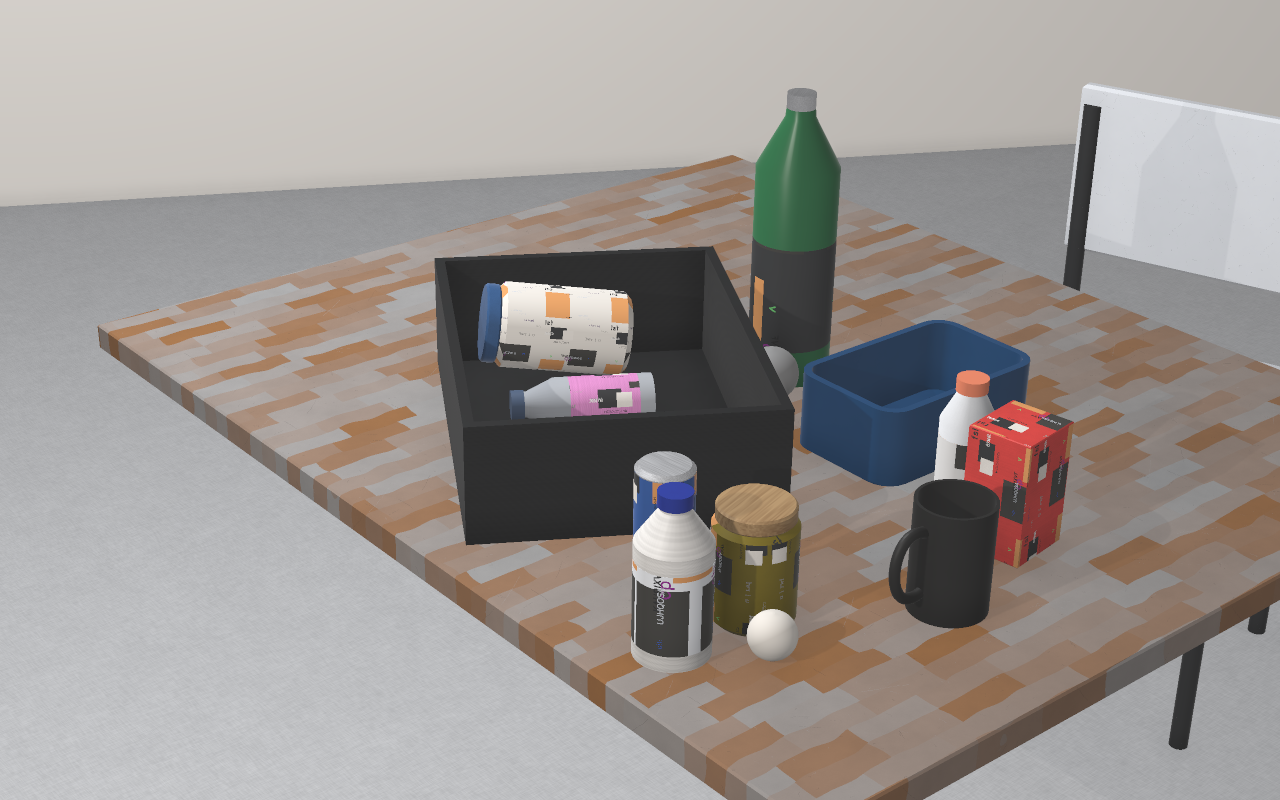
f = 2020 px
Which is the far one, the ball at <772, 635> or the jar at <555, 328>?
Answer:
The jar is deeper.
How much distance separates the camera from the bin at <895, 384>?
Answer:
About 2.10 m from the camera.
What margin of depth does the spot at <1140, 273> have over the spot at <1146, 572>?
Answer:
The spot at <1140, 273> sits 2.86 m further back.
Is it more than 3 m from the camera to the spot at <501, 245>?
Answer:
No.
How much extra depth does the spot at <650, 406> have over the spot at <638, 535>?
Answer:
Something like 0.39 m.
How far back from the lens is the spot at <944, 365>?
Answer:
Roughly 2.12 m.
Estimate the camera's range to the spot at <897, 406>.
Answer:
Estimated at 2.10 m.
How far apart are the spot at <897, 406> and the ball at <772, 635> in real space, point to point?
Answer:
That's roughly 0.51 m.
